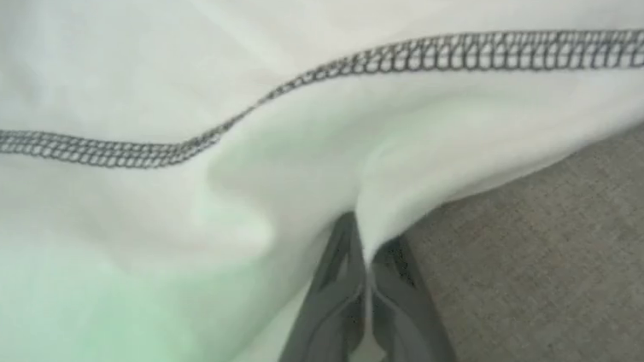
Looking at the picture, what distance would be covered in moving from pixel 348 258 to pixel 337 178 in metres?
0.02

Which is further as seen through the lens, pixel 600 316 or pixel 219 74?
pixel 219 74

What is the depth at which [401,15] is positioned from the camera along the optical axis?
0.400ft

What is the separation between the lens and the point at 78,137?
0.13 m

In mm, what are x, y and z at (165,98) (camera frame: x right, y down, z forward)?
(-44, -24, 127)

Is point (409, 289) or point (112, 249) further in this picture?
point (112, 249)

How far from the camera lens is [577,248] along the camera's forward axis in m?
0.09

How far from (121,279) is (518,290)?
3.48 inches

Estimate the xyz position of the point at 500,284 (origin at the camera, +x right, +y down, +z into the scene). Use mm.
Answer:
(40, 24, 92)

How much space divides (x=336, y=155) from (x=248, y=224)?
25 mm

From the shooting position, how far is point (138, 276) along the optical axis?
99mm

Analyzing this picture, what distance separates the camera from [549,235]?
94 millimetres

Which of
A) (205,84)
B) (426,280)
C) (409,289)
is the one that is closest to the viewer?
(409,289)

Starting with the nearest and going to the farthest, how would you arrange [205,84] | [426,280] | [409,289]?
[409,289] → [426,280] → [205,84]

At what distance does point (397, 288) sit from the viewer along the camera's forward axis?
0.07 meters

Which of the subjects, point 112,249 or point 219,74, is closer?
point 112,249

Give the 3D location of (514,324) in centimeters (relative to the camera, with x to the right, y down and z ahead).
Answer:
(4.2, 3.2, 8.9)

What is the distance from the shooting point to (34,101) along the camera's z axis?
134mm

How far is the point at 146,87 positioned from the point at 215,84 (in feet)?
0.07

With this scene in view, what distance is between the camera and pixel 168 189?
0.11 metres

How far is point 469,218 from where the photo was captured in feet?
0.32

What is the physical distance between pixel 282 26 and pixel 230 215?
63 millimetres
